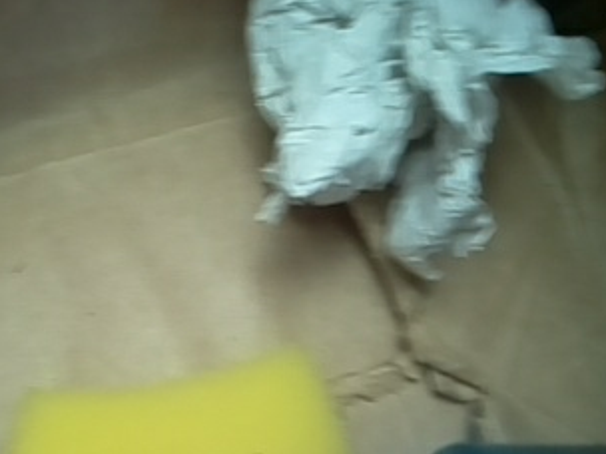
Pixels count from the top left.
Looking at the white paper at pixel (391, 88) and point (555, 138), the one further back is point (555, 138).
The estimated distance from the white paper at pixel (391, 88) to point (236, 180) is 4 centimeters.
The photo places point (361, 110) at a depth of 11 centimeters.
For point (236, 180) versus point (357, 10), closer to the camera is point (357, 10).
